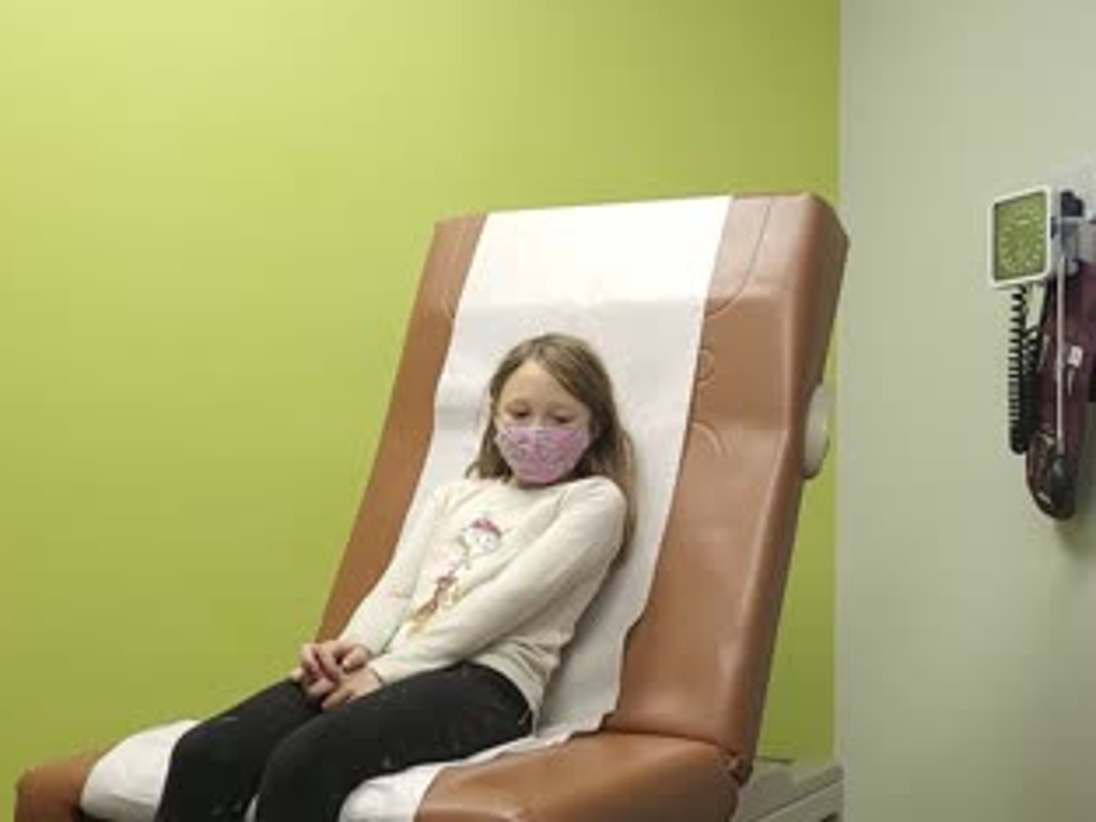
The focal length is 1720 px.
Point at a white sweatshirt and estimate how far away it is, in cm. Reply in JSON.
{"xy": [491, 578], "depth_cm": 235.1}
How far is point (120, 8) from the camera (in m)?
2.825
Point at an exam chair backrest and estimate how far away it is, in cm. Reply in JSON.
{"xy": [712, 491], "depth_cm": 242.9}
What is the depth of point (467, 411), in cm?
265.1
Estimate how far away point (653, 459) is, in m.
2.516
